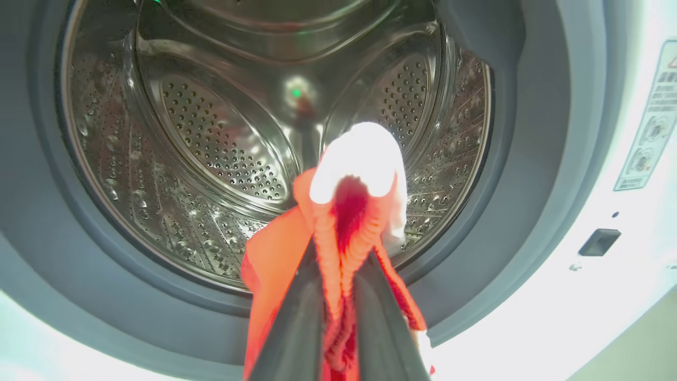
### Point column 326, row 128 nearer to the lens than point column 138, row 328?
No

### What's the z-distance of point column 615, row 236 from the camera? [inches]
6.3 inches

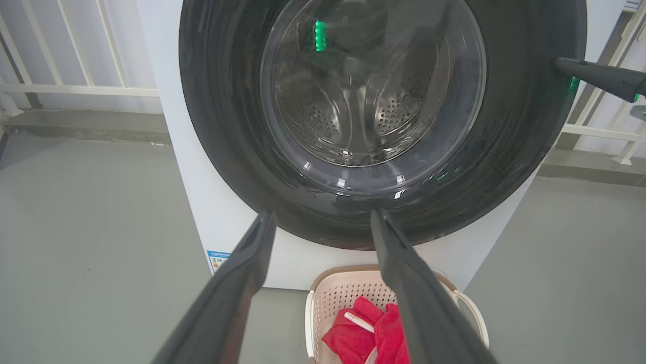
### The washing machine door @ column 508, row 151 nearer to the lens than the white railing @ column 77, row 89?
Yes

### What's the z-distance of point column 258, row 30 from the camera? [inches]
11.0 inches

